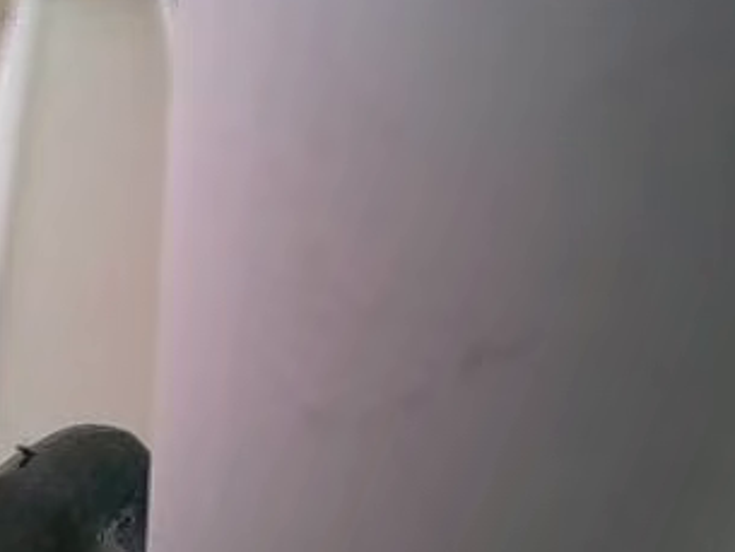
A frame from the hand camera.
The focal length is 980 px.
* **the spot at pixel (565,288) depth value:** 5 centimetres
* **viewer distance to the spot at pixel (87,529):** 7 centimetres
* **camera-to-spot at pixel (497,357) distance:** 5 centimetres
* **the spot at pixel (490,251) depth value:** 5 centimetres
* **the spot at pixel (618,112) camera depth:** 5 centimetres
